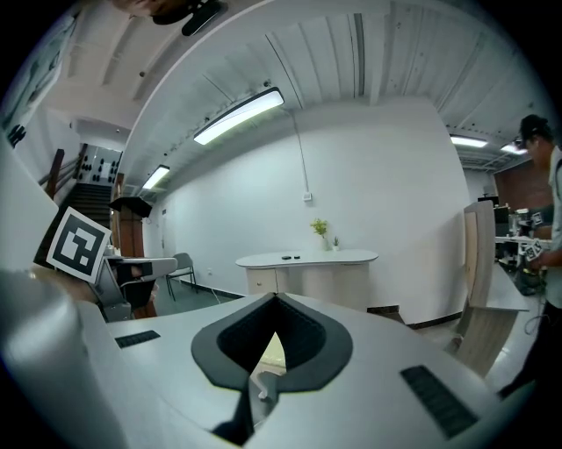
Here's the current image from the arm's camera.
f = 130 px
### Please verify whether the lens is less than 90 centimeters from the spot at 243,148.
No.

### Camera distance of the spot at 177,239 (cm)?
257.0 centimeters.

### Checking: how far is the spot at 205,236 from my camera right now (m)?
2.146 meters.

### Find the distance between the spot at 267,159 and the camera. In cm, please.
168.0 centimeters.

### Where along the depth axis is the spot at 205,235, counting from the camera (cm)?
214.6 centimeters.

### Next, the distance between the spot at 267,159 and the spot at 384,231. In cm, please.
165.4 centimeters.

